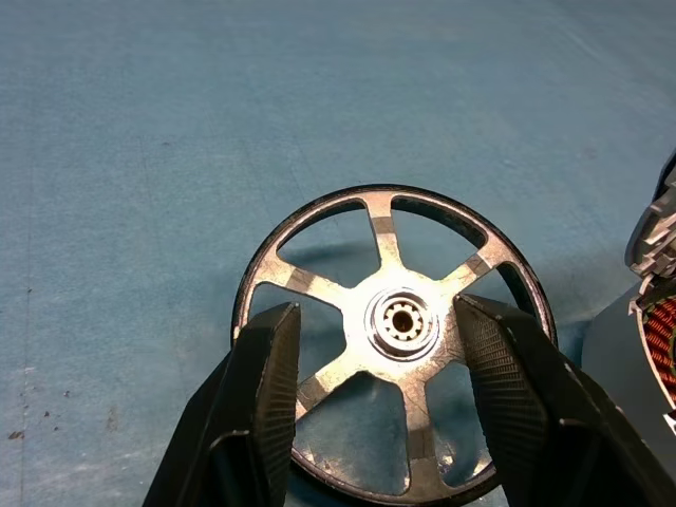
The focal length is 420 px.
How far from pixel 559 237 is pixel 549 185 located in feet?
0.115

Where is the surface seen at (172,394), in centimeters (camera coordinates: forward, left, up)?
(11.1, 4.4, -3.7)

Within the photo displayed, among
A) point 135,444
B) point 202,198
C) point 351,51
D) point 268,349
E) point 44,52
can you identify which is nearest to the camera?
point 268,349

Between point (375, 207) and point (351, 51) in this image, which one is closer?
point (375, 207)

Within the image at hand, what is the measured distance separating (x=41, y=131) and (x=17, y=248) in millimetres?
57

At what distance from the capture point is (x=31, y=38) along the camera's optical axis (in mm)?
186

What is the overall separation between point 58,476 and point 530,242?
0.590ft

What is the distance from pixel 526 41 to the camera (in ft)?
1.016

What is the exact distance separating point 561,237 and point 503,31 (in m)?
0.209

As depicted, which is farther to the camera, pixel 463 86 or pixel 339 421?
pixel 463 86

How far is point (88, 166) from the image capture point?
0.503 ft

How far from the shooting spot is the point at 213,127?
0.591ft

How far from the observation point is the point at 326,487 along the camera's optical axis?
9.1 centimetres

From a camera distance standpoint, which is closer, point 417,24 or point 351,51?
point 351,51

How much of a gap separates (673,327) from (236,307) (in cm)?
13.1

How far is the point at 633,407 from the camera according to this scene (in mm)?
107

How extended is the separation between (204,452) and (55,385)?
7.2 cm

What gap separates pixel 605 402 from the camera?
0.216 feet

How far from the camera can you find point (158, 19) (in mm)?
219

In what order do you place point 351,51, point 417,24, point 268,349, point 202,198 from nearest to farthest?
point 268,349
point 202,198
point 351,51
point 417,24

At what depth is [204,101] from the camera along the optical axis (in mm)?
188

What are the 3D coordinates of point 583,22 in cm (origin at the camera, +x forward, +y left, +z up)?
(36.8, -22.2, 21.2)

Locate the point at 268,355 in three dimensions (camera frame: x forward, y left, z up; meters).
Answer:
(0.079, 0.013, -0.019)
